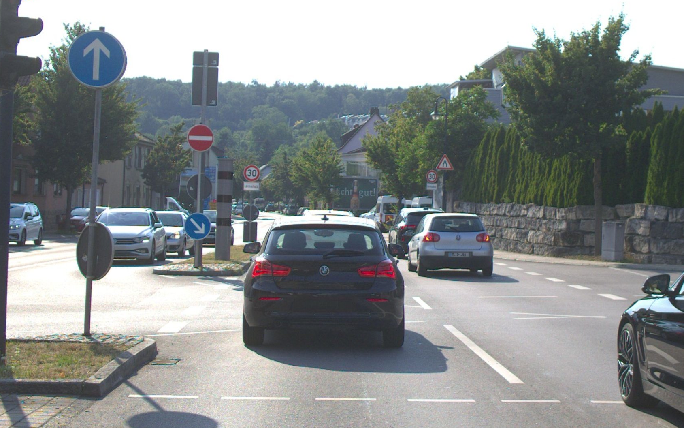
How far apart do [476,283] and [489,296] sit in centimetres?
360

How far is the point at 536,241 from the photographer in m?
51.1

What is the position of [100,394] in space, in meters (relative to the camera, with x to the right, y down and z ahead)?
(-1.88, 1.40, 10.80)

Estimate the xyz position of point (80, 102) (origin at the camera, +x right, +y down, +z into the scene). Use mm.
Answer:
(-13606, -5760, 72144)

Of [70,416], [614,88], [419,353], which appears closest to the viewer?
[70,416]

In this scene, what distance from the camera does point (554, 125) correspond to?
43.3m

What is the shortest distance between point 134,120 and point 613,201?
3631 centimetres

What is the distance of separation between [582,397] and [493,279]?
19040 millimetres

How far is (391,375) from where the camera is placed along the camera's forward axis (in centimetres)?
1249

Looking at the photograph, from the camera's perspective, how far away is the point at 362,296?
46.7 feet

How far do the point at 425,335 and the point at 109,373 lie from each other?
6.01 meters

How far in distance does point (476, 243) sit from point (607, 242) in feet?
52.9

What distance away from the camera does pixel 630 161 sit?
153 feet

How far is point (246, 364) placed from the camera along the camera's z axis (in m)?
13.6

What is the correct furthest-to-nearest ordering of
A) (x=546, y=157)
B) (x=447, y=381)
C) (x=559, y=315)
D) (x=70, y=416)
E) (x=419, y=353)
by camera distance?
(x=546, y=157) > (x=559, y=315) > (x=419, y=353) > (x=447, y=381) > (x=70, y=416)

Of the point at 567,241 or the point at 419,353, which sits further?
the point at 567,241

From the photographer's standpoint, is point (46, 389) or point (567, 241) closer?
point (46, 389)

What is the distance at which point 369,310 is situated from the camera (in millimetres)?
14134

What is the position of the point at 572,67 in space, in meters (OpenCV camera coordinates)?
(7.22, -4.58, 43.61)

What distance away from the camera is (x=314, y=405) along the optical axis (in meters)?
10.6

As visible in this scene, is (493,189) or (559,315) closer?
(559,315)

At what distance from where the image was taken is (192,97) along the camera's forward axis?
31219mm

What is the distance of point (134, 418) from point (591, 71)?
113 ft
